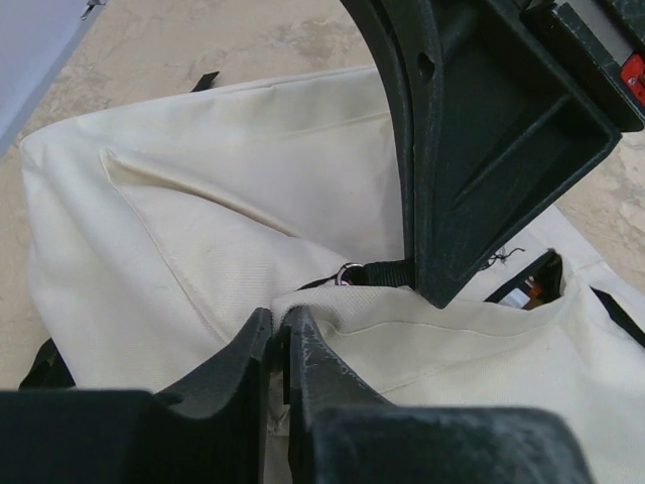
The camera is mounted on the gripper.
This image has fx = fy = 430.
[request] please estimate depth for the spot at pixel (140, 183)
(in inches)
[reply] 8.5 inches
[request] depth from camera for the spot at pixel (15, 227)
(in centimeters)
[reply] 36.9 centimeters
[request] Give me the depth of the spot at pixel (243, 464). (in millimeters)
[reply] 60 millimeters
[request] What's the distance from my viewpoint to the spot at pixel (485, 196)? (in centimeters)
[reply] 14.8 centimeters
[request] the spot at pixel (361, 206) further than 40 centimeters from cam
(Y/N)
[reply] N
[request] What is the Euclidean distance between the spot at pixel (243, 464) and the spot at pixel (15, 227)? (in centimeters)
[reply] 40.6 centimeters
